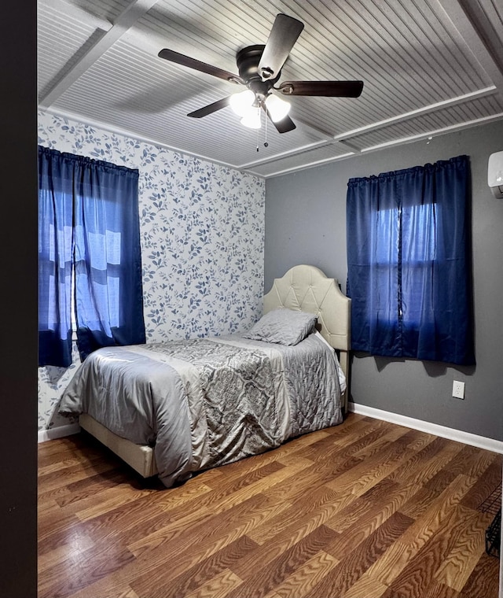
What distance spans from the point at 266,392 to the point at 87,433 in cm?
146

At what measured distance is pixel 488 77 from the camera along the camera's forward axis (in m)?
2.25

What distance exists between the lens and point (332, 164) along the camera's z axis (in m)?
3.80

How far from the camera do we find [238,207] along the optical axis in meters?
4.14

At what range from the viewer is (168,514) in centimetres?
198

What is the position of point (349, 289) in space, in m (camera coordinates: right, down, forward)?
(0.93, -0.09, 3.62)

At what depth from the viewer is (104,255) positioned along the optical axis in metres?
3.08

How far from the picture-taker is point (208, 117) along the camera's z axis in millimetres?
2828

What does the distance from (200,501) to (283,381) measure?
1.08m

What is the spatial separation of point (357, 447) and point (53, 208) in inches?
113

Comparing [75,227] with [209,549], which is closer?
[209,549]

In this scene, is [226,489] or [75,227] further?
[75,227]

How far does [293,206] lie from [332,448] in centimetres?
250

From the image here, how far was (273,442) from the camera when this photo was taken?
2.77 m

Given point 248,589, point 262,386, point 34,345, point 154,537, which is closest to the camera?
point 34,345

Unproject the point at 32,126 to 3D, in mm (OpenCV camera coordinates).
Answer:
(-311, -245, 542)

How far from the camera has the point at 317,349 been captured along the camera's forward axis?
10.7 ft

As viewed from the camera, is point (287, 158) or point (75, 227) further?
point (287, 158)

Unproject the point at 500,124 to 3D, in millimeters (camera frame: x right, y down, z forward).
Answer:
(1832, -1282, 2807)

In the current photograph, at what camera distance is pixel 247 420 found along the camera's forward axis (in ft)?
8.69

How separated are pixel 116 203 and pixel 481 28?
8.65 feet

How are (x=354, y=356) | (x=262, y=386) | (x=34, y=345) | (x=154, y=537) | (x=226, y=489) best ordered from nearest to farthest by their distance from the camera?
(x=34, y=345) → (x=154, y=537) → (x=226, y=489) → (x=262, y=386) → (x=354, y=356)

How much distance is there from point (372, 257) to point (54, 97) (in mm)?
2753
